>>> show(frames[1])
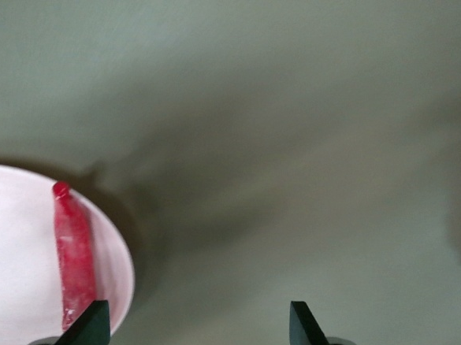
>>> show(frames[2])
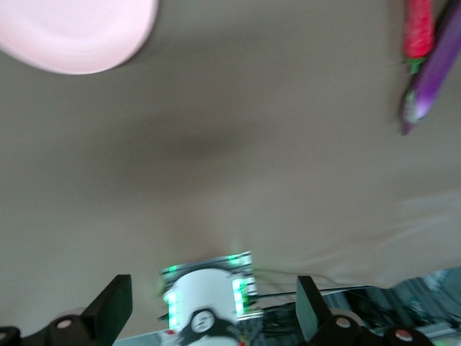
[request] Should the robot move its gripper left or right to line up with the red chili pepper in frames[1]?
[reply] left
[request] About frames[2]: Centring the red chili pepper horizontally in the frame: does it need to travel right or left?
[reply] left
